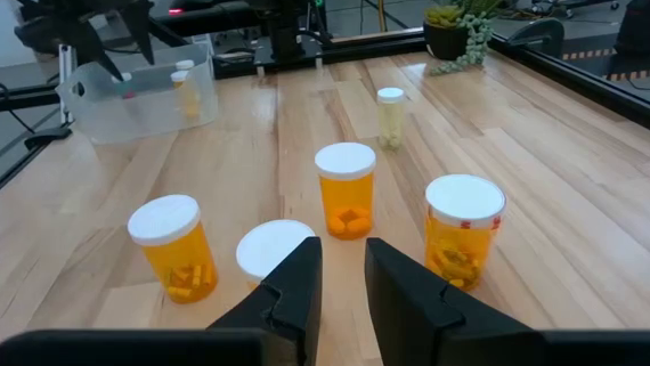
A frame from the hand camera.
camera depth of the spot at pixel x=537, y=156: 38.4 cm.
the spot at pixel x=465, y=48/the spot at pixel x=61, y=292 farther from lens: The spot at pixel x=465, y=48.
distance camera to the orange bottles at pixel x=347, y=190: 27.1 cm.
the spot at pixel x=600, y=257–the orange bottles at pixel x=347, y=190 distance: 18.5 cm.
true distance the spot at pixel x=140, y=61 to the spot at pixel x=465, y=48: 53.0 cm.
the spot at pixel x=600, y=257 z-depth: 26.7 cm.
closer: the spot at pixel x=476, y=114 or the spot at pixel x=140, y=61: The spot at pixel x=476, y=114.
